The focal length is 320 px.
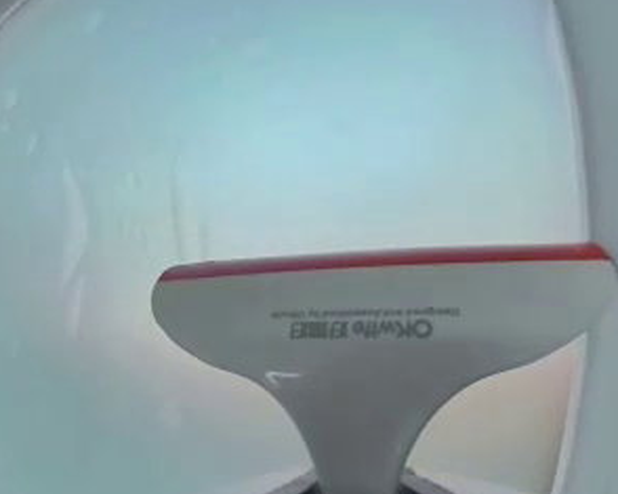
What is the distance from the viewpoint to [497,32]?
0.327 feet

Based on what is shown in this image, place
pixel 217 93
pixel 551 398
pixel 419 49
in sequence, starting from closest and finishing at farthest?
pixel 551 398 < pixel 419 49 < pixel 217 93

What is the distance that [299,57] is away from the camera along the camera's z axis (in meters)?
0.123

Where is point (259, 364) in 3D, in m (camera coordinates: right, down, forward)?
(-0.017, 0.037, 0.098)

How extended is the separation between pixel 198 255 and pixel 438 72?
0.113m

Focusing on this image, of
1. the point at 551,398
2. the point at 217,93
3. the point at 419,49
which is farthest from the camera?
the point at 217,93

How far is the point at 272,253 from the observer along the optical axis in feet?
0.384

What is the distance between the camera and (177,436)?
126 mm

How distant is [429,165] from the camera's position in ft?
0.337

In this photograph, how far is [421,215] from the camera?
0.334ft

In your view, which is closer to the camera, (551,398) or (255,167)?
(551,398)

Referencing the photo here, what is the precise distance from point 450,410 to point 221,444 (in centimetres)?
9.5

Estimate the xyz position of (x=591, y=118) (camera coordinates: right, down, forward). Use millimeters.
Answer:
(88, -47, 78)

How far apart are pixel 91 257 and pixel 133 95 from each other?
81 mm

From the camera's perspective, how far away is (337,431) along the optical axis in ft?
0.273

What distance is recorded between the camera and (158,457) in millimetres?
129

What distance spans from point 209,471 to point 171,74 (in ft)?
0.593

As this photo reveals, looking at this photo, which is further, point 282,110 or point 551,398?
point 282,110

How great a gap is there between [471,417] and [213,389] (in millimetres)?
101

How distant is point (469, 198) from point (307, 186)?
5.6 centimetres

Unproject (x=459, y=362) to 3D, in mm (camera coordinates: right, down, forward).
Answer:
(45, 34, 84)

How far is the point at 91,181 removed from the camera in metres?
0.154
